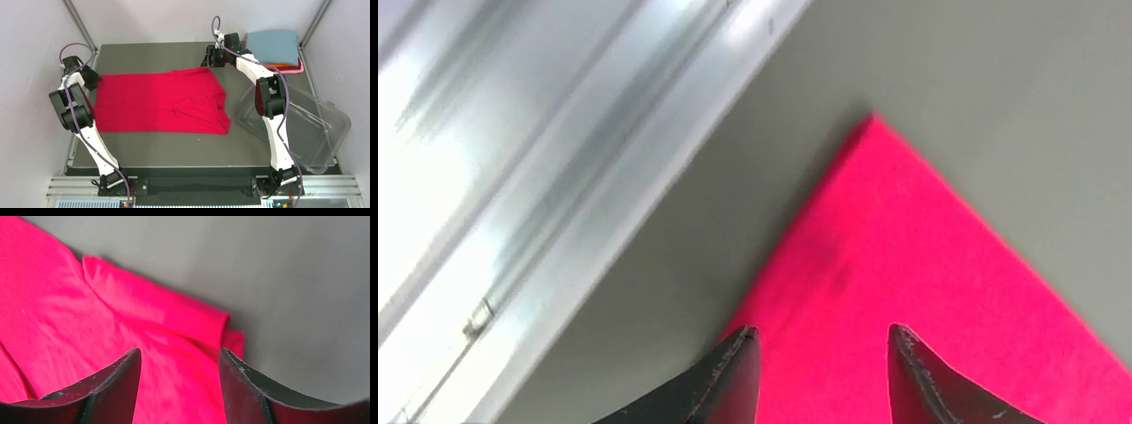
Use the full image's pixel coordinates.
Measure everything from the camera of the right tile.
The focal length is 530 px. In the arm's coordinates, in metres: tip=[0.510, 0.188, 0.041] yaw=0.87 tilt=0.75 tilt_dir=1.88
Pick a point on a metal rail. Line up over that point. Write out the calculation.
Metal rail: pixel (581, 121)
Where the gripper would land: (795, 319)
Offset right in the picture ≈ -0.055 m
Offset up in the picture ≈ 0.060 m
Picture right, in the arm's axes = (cos(yaw), sin(yaw)) = (cos(0.87), sin(0.87)) = (0.645, 0.764)
Picture up, in the arm's axes = (-sin(yaw), cos(yaw)) = (-0.764, 0.645)
Move = offset right · picture right + offset up · picture up = -0.055 · (0.645, 0.764) + 0.060 · (-0.764, 0.645) = (-0.081, -0.003) m
Goal = tip + move = (0.510, 0.188) + (-0.081, -0.003) = (0.429, 0.185) m
Distance to move = √((-0.081)² + (-0.003)²) = 0.081 m
Lined up before the move (within 0.02 m)? 0.081 ≥ 0.02, so no
